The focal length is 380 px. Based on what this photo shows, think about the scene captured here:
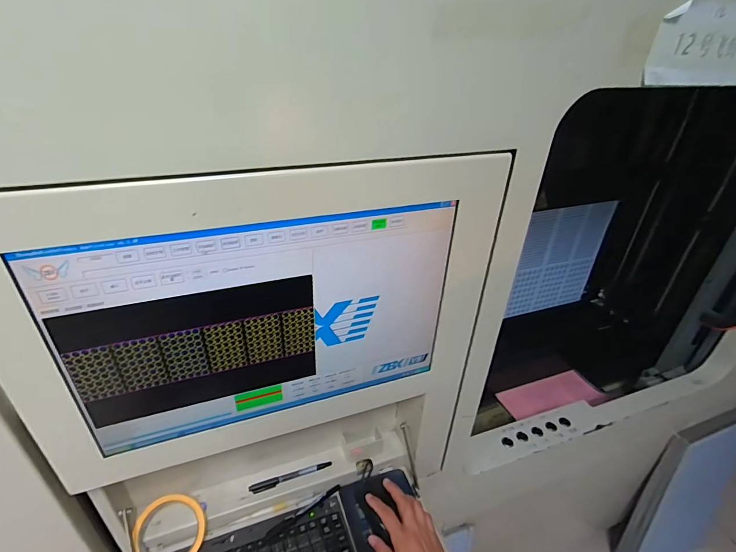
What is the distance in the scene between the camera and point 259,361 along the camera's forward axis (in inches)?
16.72

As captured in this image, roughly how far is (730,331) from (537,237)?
0.46 meters

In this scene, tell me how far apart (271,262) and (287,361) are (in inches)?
5.48

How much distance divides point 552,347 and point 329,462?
0.97 m

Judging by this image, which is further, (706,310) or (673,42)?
(706,310)

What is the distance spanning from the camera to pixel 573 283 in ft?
3.90

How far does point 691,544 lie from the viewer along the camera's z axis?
1352 mm

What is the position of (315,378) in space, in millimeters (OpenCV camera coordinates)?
(-67, 128, 470)

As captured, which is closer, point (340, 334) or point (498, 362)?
point (340, 334)

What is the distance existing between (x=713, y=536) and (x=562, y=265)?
120.0 centimetres

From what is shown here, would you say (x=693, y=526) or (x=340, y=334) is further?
(x=693, y=526)

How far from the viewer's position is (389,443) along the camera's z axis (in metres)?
0.69

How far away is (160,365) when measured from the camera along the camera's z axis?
377 millimetres

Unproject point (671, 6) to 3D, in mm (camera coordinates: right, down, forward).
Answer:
(303, -271, 400)

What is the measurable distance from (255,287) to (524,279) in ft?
2.69

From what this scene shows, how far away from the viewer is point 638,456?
120.7 cm

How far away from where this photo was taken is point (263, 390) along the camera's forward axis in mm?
450

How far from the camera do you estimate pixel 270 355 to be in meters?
0.43

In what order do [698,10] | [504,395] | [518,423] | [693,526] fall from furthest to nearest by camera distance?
[693,526], [504,395], [518,423], [698,10]

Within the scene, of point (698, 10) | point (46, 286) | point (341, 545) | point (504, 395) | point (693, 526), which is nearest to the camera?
point (46, 286)

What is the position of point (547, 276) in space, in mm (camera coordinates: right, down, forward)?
(523, 1, 1144)

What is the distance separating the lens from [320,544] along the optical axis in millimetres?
569

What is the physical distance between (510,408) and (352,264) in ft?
2.89
